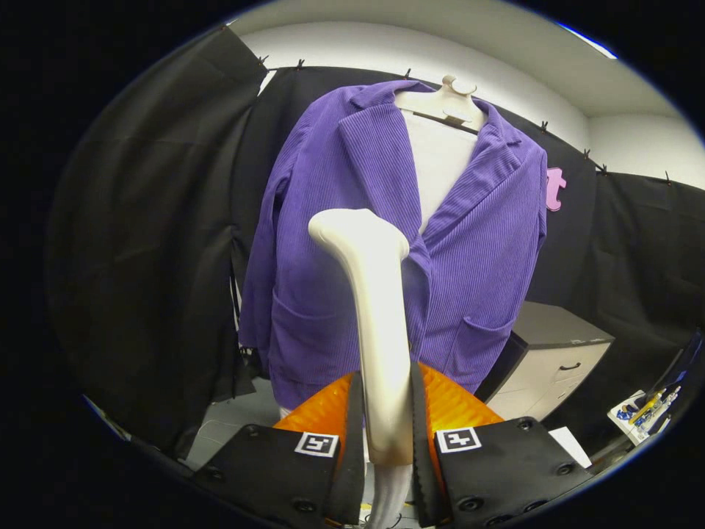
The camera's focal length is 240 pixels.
[request] So how far away from us is the purple jacket at [316, 270] in this picture?
[reply] 28 centimetres.
[request] Which is nearer in depth, pixel [572, 275] or the white steamer at [372, 308]?
[reply] The white steamer at [372, 308] is closest.
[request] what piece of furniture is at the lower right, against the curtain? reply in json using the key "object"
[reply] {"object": "cabinet"}
[request] closer one? pixel [532, 259] / pixel [573, 272]
[reply] Pixel [532, 259], it seems.
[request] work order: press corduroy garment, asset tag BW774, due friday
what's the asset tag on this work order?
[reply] the asset tag is BW774.
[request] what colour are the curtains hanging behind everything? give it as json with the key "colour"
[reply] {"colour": "black"}
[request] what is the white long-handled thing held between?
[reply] it's held between the two jaws of the gripper.
